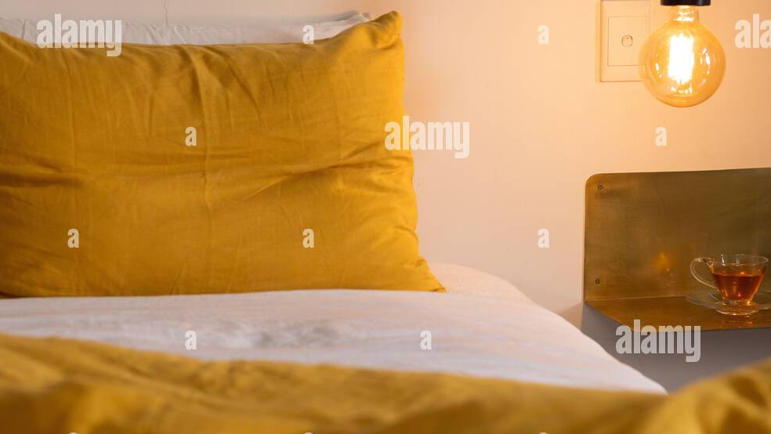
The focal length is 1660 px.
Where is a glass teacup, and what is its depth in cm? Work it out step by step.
Position in the image: (732, 275)
Edge pixels: (689, 269), (762, 280)
Size in pixels = sqrt((762 - 689)**2 + (280 - 269)**2) = 74 px
Actual size ~ 10.1 cm
Depth = focal length * actual size / size in pixels = 1660 * 10.1 / 74 = 226.6 cm
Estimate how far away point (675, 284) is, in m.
2.365
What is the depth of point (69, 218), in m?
1.928
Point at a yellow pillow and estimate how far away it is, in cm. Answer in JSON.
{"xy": [175, 168], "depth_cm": 198.0}
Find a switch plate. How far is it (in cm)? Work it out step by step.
Position in the image: (620, 37)
Edge pixels: (613, 80), (628, 0)
Size in pixels = sqrt((628 - 613)**2 + (80 - 0)**2) = 81 px
Actual size ~ 11.3 cm
Depth = focal length * actual size / size in pixels = 1660 * 11.3 / 81 = 231.6 cm
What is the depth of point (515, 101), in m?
2.300
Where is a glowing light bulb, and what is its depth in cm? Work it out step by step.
Position in the image: (682, 59)
Edge pixels: (681, 106), (684, 5)
Size in pixels = sqrt((684 - 681)**2 + (106 - 5)**2) = 101 px
Actual size ~ 13.3 cm
Depth = focal length * actual size / size in pixels = 1660 * 13.3 / 101 = 218.6 cm
